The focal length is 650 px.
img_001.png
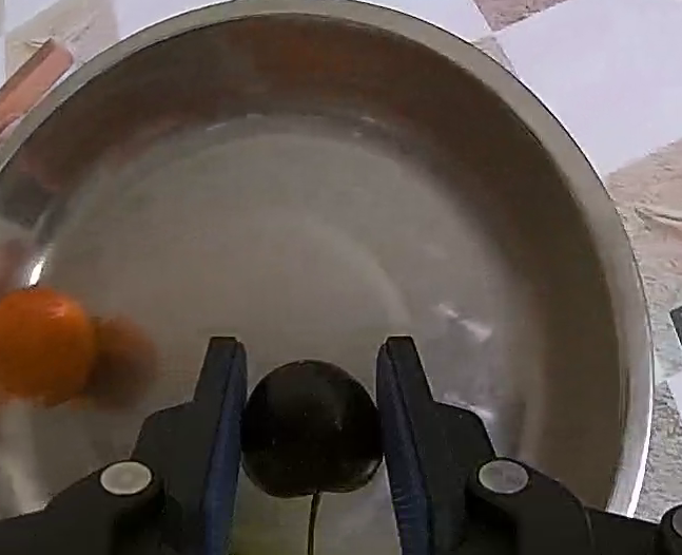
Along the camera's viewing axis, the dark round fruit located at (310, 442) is 0.112 m out.
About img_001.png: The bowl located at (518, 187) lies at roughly 0.169 m from the camera.
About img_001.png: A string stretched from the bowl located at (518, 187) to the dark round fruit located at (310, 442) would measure 0.094 m.
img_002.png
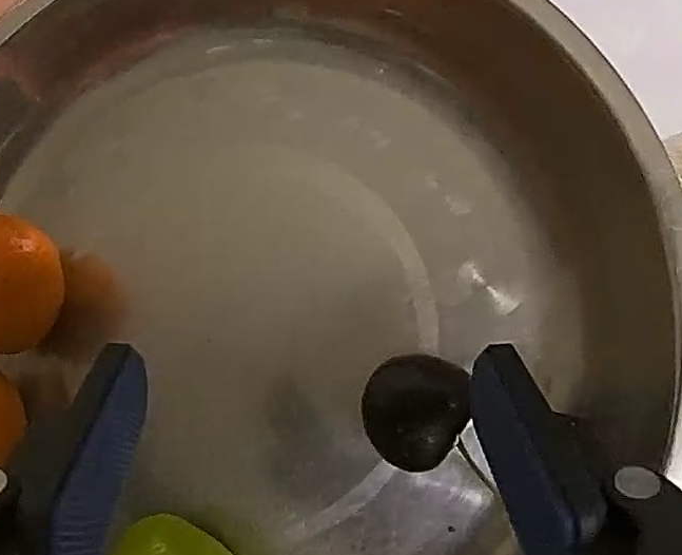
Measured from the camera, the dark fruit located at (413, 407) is 0.143 m away.
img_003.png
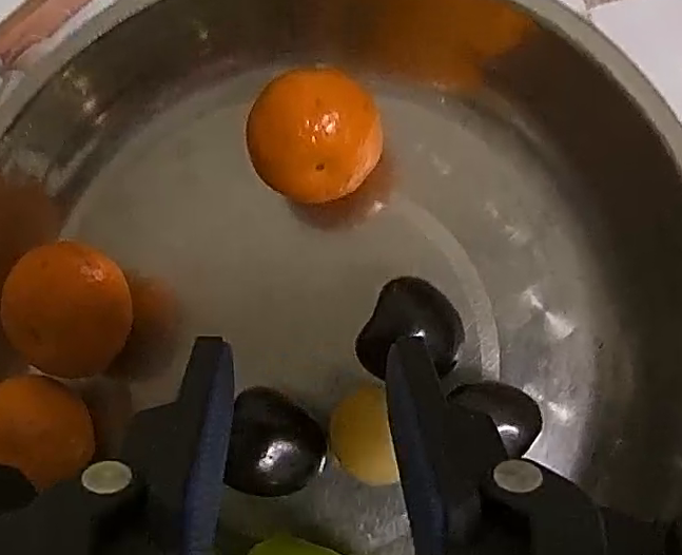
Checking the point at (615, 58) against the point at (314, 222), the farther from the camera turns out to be the point at (314, 222).
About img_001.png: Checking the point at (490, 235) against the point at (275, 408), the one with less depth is the point at (275, 408).
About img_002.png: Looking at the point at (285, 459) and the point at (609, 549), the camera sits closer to the point at (609, 549).
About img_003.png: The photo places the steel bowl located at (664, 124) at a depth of 0.140 m.
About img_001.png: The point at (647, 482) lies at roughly 0.157 m from the camera.
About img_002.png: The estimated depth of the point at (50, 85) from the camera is 0.186 m.
